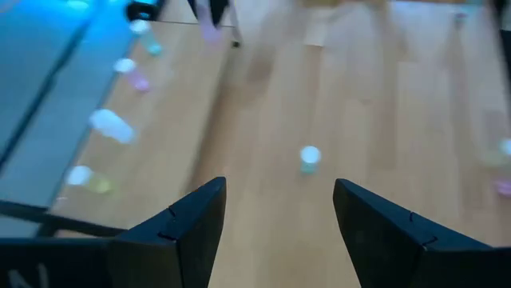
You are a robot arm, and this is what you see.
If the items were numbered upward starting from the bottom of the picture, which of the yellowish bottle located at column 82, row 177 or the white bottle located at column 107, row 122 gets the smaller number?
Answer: the yellowish bottle
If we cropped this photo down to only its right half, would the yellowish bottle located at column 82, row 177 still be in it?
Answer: no
